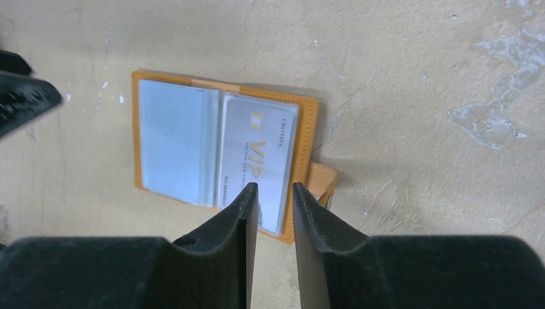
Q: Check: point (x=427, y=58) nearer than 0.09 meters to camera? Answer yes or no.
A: no
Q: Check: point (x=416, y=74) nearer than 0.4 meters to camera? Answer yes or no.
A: yes
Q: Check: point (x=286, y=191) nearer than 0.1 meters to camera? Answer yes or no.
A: no
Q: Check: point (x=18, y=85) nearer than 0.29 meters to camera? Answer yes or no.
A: yes
